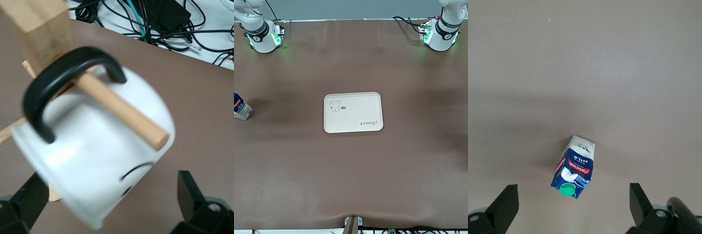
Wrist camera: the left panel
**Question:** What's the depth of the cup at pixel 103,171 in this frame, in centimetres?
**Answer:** Approximately 12.7 centimetres

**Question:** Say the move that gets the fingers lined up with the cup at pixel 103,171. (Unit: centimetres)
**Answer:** Left by 0.3 centimetres, up by 2.4 centimetres

